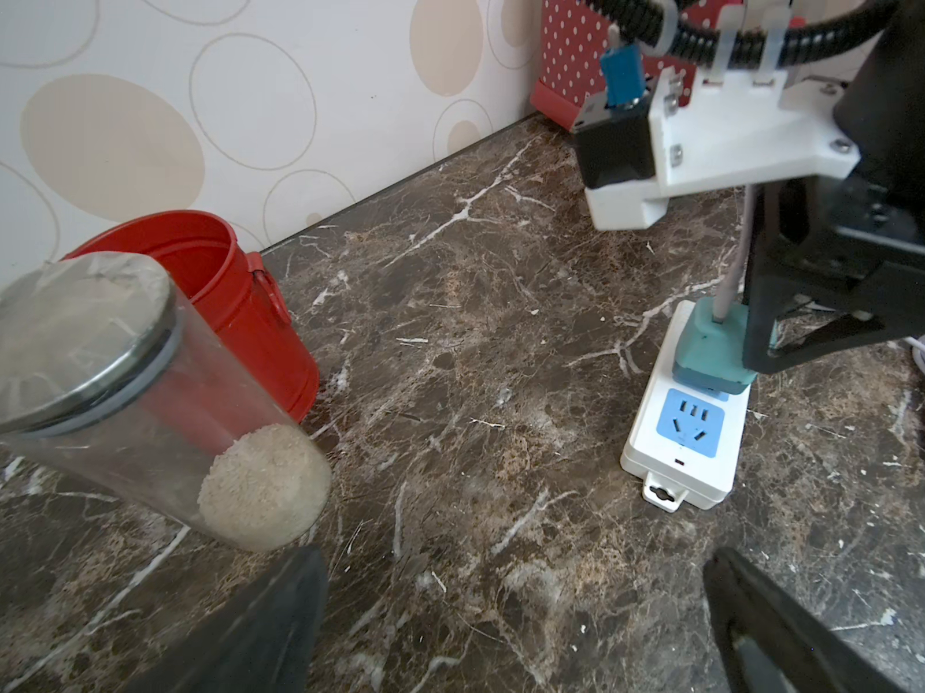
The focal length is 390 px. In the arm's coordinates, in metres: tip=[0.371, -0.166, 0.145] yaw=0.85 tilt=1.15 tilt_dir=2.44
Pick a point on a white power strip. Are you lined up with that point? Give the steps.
White power strip: at (687, 429)
Spot straight below the gripper: (524, 627)
Offset right in the picture ≈ 0.099 m
Offset up in the picture ≈ 0.089 m
Picture right, in the arm's axes = (cos(yaw), sin(yaw)) = (cos(0.85), sin(0.85)) = (0.660, 0.751)
Picture up, in the arm's axes = (-sin(yaw), cos(yaw)) = (-0.751, 0.660)
Move = offset right · picture right + offset up · picture up = 0.099 · (0.660, 0.751) + 0.089 · (-0.751, 0.660) = (-0.001, 0.133) m
Goal = tip + move = (0.371, -0.166) + (-0.001, 0.133) = (0.370, -0.033) m
Distance to move = √((-0.001)² + 0.133²) = 0.133 m
Lined up (within 0.02 m)? 0.133 ≥ 0.02, so no
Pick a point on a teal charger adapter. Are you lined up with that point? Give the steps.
Teal charger adapter: at (707, 367)
Spot straight below the gripper: (524, 627)
Offset right in the picture ≈ 0.107 m
Offset up in the picture ≈ 0.109 m
Picture right, in the arm's axes = (cos(yaw), sin(yaw)) = (cos(0.85), sin(0.85)) = (0.660, 0.751)
Picture up, in the arm's axes = (-sin(yaw), cos(yaw)) = (-0.751, 0.660)
Move = offset right · picture right + offset up · picture up = 0.107 · (0.660, 0.751) + 0.109 · (-0.751, 0.660) = (-0.011, 0.152) m
Goal = tip + move = (0.371, -0.166) + (-0.011, 0.152) = (0.360, -0.014) m
Distance to move = √((-0.011)² + 0.152²) = 0.152 m
Lined up (within 0.02 m)? 0.152 ≥ 0.02, so no
